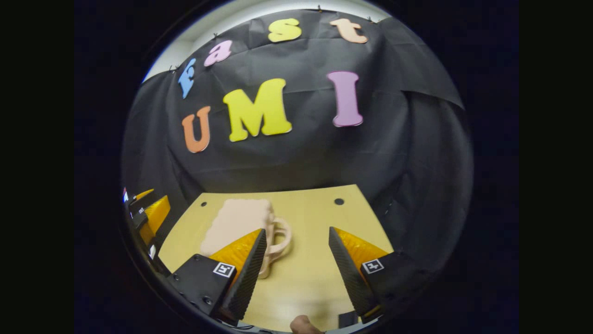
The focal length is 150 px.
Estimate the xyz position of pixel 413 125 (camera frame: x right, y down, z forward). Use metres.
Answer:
(0.745, -0.400, 0.682)

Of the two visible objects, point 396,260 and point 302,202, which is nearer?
point 396,260

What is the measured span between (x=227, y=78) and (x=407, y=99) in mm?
1108

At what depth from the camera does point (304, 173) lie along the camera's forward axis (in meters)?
0.856

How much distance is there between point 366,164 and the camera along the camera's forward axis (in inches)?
32.10

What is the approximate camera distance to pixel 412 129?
702mm

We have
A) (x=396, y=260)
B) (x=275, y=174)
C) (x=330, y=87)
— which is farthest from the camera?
(x=275, y=174)

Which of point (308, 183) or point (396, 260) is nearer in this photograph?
point (396, 260)

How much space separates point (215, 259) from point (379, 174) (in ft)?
3.143

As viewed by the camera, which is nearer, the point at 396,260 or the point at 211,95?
the point at 396,260

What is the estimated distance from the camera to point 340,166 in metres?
0.826

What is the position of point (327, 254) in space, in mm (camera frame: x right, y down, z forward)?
(117, 295, 474)

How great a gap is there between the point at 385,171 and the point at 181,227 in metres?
1.298

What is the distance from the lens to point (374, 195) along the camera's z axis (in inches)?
35.77

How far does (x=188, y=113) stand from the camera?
750mm

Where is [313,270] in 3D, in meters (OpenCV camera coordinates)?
(0.062, 0.335, 0.418)

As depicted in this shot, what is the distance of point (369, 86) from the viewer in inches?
23.97

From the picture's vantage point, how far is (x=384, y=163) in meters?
0.806

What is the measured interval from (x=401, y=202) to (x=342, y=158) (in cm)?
60.4

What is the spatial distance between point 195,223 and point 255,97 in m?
0.860

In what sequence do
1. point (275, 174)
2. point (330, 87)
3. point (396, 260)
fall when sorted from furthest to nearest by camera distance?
point (275, 174) → point (330, 87) → point (396, 260)

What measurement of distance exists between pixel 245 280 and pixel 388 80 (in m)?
1.090

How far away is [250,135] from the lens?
776mm
